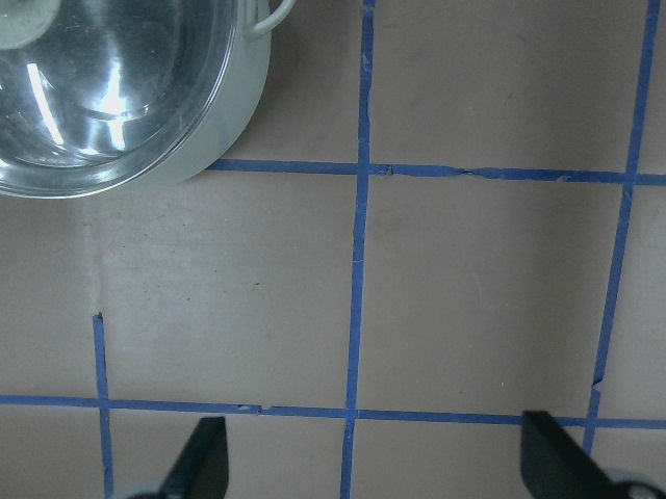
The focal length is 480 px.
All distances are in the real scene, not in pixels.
### How far is the spot at column 483, row 342 away from the spot at column 592, row 19? No need to be exact.
0.30 m

### what is distance of the spot at column 483, row 342 to the camera
No need to be exact.
0.46 m

### Can you estimate how far the spot at column 517, row 386 is from the spot at column 234, row 185? No need to be exact.
0.33 m

### The spot at column 234, row 185 — depth? No need to be exact.
0.43 m

### What distance is the spot at column 325, row 197 from the camera at? No need to be exact.
0.43 m

### please estimate depth for the spot at column 603, row 106
No need to be exact.
0.41 m

### depth from camera for the spot at column 298, row 246
No need to be exact.
0.44 m

### Compare the depth of the spot at column 517, row 386 and the spot at column 592, row 19. Which is farther?
The spot at column 517, row 386

